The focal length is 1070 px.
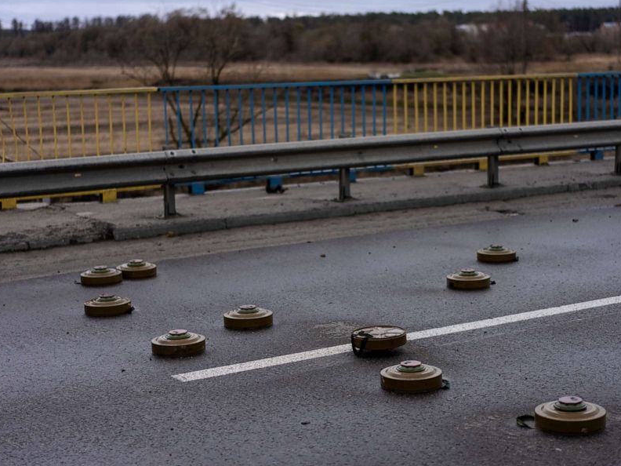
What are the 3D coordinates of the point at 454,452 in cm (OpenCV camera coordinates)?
(58, 88, 426)

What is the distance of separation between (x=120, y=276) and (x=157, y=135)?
52.1 feet

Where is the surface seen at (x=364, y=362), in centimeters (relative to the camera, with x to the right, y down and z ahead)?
(29, 68, 560)

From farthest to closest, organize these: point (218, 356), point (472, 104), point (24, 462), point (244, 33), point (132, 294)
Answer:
point (244, 33) > point (472, 104) > point (132, 294) > point (218, 356) > point (24, 462)

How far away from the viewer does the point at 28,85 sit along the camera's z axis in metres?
18.8

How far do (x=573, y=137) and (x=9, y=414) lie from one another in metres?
9.52

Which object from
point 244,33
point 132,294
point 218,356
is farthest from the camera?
point 244,33

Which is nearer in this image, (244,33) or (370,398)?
(370,398)

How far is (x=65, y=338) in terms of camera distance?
251 inches

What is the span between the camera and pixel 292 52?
44.6m

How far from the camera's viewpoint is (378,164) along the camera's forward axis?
457 inches

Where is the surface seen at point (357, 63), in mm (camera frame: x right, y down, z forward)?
(2385, -8674, 54452)

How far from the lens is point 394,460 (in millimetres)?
4185

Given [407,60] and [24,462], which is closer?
[24,462]

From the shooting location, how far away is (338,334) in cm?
622

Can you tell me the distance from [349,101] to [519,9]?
904 inches

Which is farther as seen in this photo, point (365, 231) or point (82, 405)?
point (365, 231)

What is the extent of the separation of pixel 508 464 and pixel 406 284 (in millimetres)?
3569

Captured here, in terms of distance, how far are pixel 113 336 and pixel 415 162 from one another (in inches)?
247

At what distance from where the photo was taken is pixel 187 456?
431cm

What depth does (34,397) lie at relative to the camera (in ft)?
17.0

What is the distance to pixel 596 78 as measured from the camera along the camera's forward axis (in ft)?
51.1

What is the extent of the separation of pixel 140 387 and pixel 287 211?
575cm
